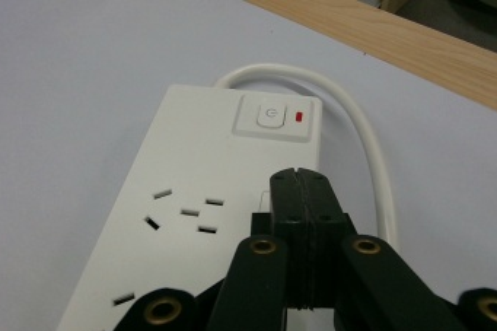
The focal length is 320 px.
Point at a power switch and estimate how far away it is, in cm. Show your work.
Position in the image: (270, 118)
Endpoints: (258, 112), (285, 116)
Size in the image = √((285 − 258)² + (116 − 112)²) = 27 px
Real size ≈ 1.4 cm
Distance = focal length × real size / size in the image = 320 × 1.4 / 27 = 16.6 cm
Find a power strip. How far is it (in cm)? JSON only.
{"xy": [228, 136], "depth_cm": 15.5}
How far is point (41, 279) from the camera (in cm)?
14.2
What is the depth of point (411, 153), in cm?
17.9
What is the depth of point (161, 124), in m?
0.161
